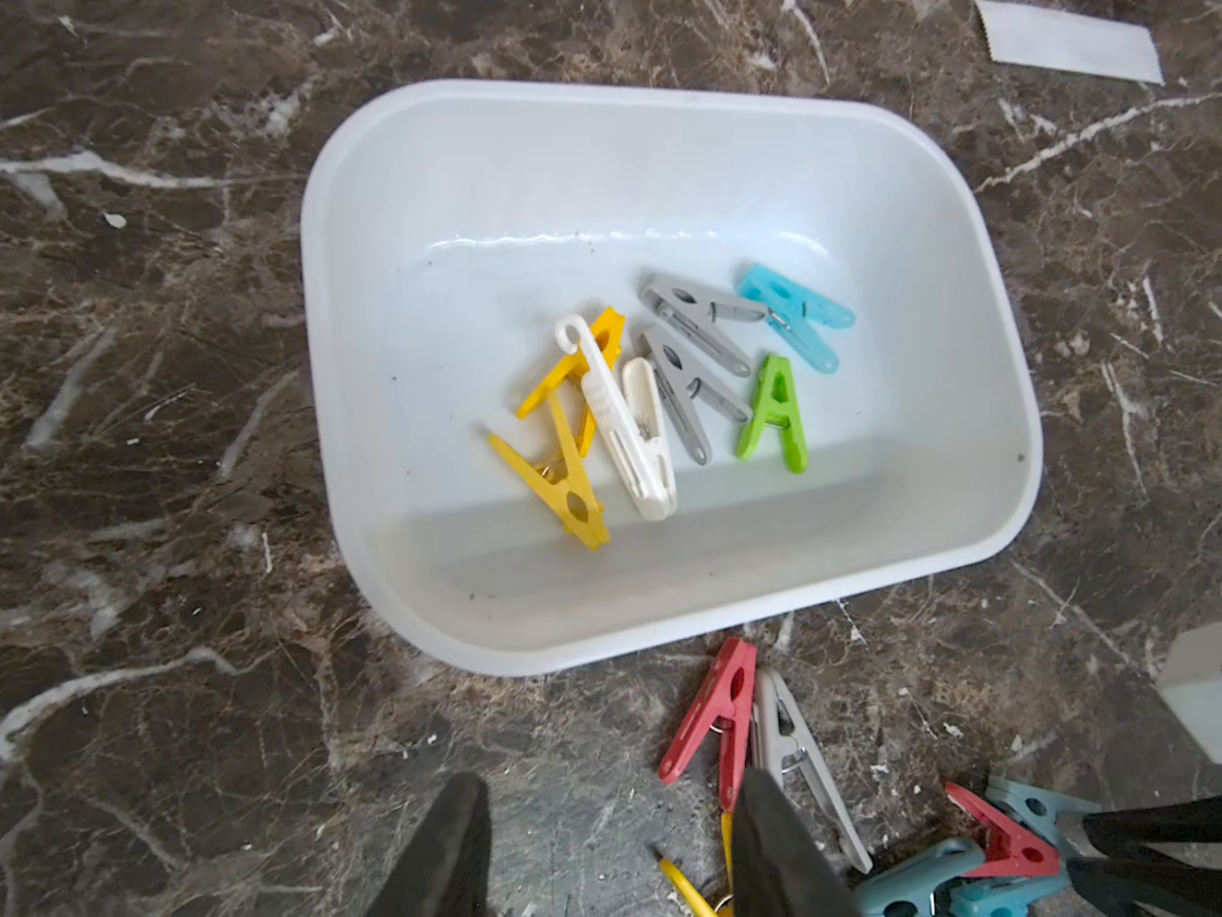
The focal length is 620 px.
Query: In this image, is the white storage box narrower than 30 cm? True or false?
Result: True
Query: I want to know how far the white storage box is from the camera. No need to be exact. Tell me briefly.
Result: The depth is 16 cm.
